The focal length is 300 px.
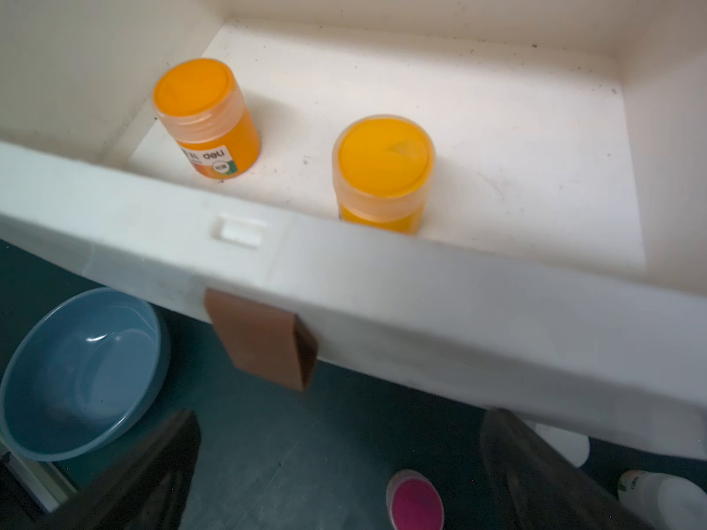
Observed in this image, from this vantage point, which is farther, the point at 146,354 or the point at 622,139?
the point at 146,354

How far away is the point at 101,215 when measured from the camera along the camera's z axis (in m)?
0.065

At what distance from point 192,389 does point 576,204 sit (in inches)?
11.48

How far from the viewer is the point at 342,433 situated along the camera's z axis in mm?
241

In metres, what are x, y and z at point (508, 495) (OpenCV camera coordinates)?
(0.043, 0.061, 0.089)

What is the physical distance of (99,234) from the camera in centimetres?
6.3

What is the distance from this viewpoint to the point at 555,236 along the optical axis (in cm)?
13.6

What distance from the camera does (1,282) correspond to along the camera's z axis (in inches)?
11.56

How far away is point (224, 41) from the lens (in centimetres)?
19.2

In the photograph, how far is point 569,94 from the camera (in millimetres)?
167

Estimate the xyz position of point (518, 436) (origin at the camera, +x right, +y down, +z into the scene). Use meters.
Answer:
(0.045, 0.044, 0.086)

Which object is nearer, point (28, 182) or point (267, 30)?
point (28, 182)

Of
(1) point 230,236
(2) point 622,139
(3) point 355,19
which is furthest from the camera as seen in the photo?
(3) point 355,19

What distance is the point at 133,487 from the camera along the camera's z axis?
6.5 cm

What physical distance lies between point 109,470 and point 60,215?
57 millimetres

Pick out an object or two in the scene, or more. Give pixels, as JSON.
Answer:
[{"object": "open drawer", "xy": [452, 303]}]

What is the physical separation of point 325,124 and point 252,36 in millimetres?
91

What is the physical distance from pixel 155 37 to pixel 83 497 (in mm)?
200
